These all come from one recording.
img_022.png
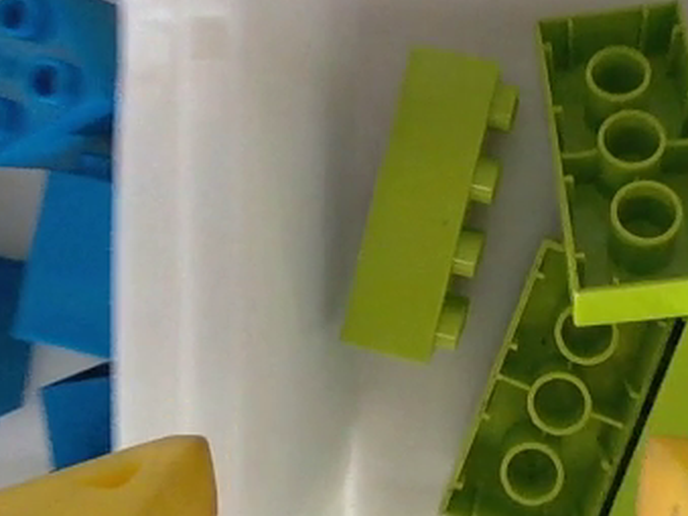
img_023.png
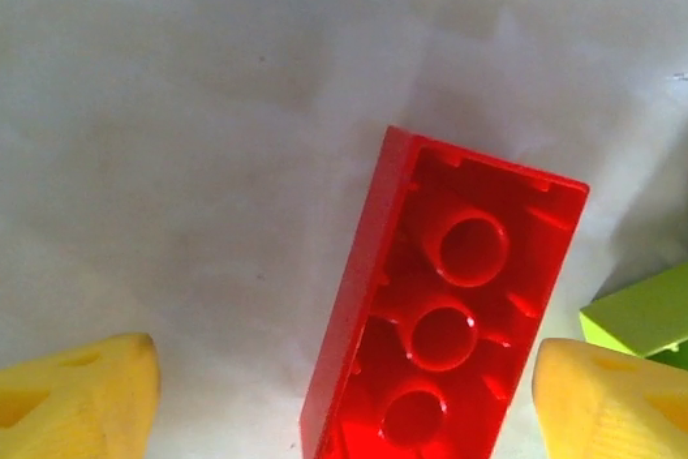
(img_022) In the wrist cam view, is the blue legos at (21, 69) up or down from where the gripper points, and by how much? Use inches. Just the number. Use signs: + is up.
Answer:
+0.8
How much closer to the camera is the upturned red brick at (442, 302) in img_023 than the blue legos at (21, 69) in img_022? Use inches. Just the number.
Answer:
3.1
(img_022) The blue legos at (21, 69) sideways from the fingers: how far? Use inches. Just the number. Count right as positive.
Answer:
-3.4
